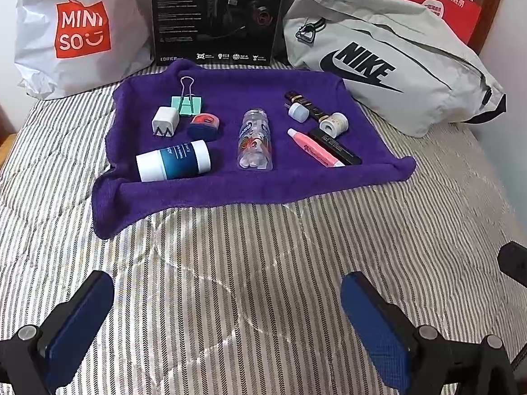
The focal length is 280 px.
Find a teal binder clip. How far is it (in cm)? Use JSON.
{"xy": [187, 101], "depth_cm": 36.0}
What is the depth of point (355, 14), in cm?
35.0
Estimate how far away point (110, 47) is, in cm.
33.9
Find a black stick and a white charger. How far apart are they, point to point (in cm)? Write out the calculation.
Black stick: at (337, 147), depth ≈ 33.5 cm
White charger: at (165, 122), depth ≈ 32.5 cm
Offset in the image plane ≈ 22.0 cm
Depth offset = 33.5 − 32.5 = 1.0 cm
Straight-line distance = √(offset in the image plane² + depth offset²) = √(22.0² + 1.0²) = 22.0 cm
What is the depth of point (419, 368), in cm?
5.1
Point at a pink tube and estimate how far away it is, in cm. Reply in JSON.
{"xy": [315, 148], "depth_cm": 32.6}
